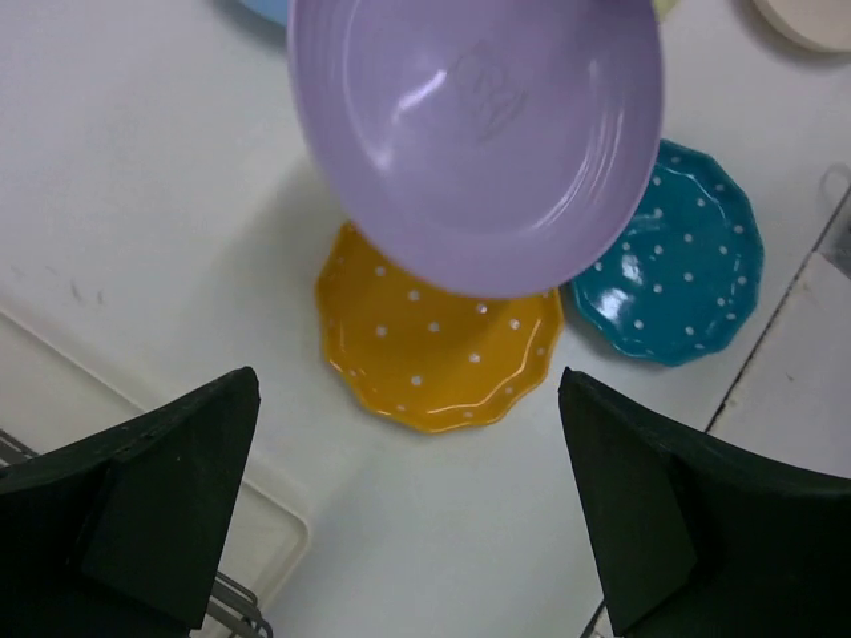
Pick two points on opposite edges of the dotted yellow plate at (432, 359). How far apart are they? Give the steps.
Actual span ~ 18.4 cm
Edge pixels: (318, 305), (543, 379)
Span in the image = sqrt((543 - 318)**2 + (379 - 305)**2) = 237 px
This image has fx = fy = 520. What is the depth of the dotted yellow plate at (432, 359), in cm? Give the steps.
Distance = focal length * actual span / span in the image = 520 * 18.4 / 237 = 40.4 cm
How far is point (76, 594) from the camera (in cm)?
7.5
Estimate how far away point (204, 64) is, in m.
0.40
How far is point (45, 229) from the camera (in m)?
0.37
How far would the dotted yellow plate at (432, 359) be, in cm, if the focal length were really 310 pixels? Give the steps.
Distance = focal length * actual span / span in the image = 310 * 18.4 / 237 = 24.1 cm
